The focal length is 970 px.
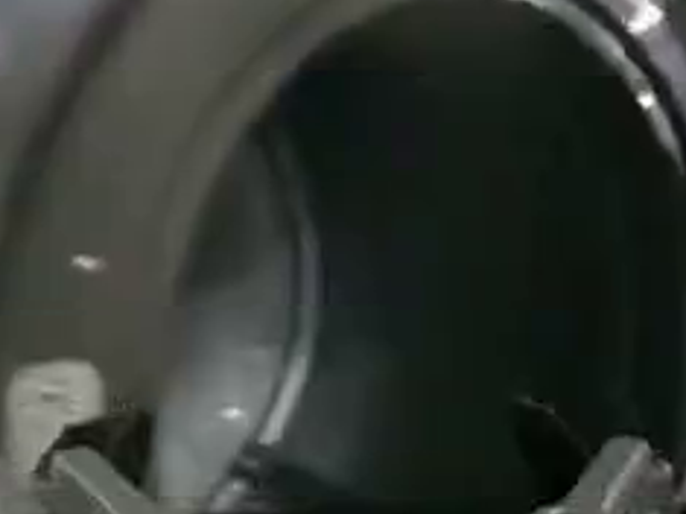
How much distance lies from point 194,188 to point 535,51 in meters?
0.208

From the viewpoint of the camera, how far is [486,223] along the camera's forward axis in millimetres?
516

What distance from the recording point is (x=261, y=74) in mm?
409

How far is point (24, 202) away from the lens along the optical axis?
1.156 ft

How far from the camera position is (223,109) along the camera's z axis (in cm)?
39.9

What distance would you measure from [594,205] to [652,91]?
2.75 inches

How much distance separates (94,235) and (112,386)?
61 mm

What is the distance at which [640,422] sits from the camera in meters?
0.577

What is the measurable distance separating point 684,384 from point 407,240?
19.5 cm

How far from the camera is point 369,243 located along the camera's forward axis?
48.8 cm

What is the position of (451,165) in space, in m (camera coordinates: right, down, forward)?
(0.055, -0.048, 0.498)

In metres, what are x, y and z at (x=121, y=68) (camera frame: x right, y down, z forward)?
(-0.087, -0.073, 0.369)

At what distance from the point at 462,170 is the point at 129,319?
0.661 ft

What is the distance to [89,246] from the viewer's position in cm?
37.1

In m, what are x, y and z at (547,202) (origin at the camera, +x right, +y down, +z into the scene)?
(0.111, -0.030, 0.534)

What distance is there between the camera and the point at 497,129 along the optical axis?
0.508 meters

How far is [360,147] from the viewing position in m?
0.474

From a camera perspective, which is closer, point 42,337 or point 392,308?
point 42,337

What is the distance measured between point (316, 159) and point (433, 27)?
86 millimetres
